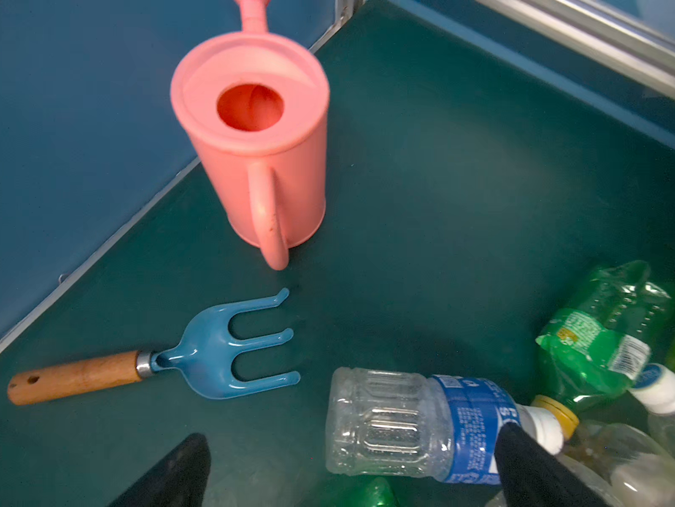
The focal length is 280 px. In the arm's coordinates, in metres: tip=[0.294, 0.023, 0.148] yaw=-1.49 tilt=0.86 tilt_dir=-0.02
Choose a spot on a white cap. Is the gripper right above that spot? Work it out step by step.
White cap: pixel (663, 393)
Spot straight below the gripper: (328, 426)
Offset right in the picture ≈ 0.252 m
Offset up in the picture ≈ 0.017 m
Picture right, in the arm's axes = (cos(yaw), sin(yaw)) = (cos(-1.49), sin(-1.49)) = (0.081, -0.997)
Picture up, in the arm's axes = (-sin(yaw), cos(yaw)) = (0.997, 0.081)
Move = offset right × picture right + offset up × picture up = 0.252 × (0.081, -0.997) + 0.017 × (0.997, 0.081) = (0.037, -0.250) m
Target = tip + move = (0.294, 0.023) + (0.037, -0.250) = (0.331, -0.227) m
Length of the move = √(0.037² + (-0.250)²) = 0.253 m
Lined up (within 0.02 m)? 0.253 ≥ 0.02, so no
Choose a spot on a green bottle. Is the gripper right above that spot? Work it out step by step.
Green bottle: pixel (596, 339)
Spot straight below the gripper: (328, 426)
Offset right in the picture ≈ 0.217 m
Offset up in the picture ≈ 0.055 m
Picture right, in the arm's axes = (cos(yaw), sin(yaw)) = (cos(-1.49), sin(-1.49)) = (0.081, -0.997)
Picture up, in the arm's axes = (-sin(yaw), cos(yaw)) = (0.997, 0.081)
Move = offset right × picture right + offset up × picture up = 0.217 × (0.081, -0.997) + 0.055 × (0.997, 0.081) = (0.072, -0.212) m
Target = tip + move = (0.294, 0.023) + (0.072, -0.212) = (0.366, -0.189) m
Length of the move = √(0.072² + (-0.212)²) = 0.224 m
Lined up (within 0.02 m)? 0.224 ≥ 0.02, so no
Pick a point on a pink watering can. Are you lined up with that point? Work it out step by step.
Pink watering can: pixel (250, 92)
Spot straight below the gripper: (328, 426)
Offset right in the picture ≈ -0.057 m
Offset up in the picture ≈ 0.184 m
Picture right, in the arm's axes = (cos(yaw), sin(yaw)) = (cos(-1.49), sin(-1.49)) = (0.081, -0.997)
Picture up, in the arm's axes = (-sin(yaw), cos(yaw)) = (0.997, 0.081)
Move = offset right × picture right + offset up × picture up = -0.057 × (0.081, -0.997) + 0.184 × (0.997, 0.081) = (0.179, 0.072) m
Target = tip + move = (0.294, 0.023) + (0.179, 0.072) = (0.473, 0.095) m
Length of the move = √(0.179² + 0.072²) = 0.193 m
Lined up (within 0.02 m)? 0.193 ≥ 0.02, so no
